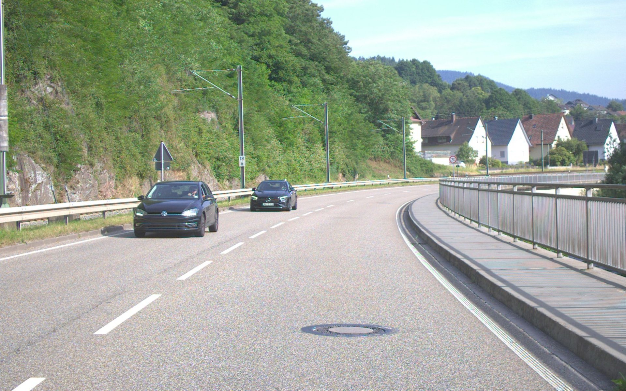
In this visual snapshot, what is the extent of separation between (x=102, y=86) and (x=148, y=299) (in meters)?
48.2

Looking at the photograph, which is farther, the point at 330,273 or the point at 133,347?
the point at 330,273

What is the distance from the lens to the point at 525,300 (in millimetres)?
12715

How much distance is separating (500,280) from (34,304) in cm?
617

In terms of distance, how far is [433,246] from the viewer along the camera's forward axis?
2500 cm

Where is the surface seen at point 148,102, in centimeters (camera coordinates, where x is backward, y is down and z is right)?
(-6894, -545, -1005)

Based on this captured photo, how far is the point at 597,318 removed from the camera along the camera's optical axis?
11.0m

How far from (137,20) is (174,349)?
6501cm

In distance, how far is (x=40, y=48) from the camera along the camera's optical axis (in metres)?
53.2

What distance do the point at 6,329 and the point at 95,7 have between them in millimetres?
52451

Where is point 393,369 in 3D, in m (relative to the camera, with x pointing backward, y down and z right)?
(-9.07, 1.43, 0.67)

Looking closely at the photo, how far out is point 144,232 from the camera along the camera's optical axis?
98.4ft

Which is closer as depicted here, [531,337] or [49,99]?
[531,337]

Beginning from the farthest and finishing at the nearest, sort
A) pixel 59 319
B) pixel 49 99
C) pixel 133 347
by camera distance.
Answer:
1. pixel 49 99
2. pixel 59 319
3. pixel 133 347

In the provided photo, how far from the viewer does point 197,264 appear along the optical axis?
19.4 metres

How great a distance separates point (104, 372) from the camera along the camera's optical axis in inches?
338

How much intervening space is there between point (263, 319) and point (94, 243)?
1404 cm

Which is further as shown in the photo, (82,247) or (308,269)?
(82,247)

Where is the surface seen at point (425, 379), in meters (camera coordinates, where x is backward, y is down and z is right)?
(-8.47, 1.42, 0.87)

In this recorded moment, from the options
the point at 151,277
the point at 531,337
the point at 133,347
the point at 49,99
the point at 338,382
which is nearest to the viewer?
the point at 338,382

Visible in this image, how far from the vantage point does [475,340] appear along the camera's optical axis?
1069 cm

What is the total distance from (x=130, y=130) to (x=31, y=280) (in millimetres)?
47533

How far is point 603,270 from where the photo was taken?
1572 cm
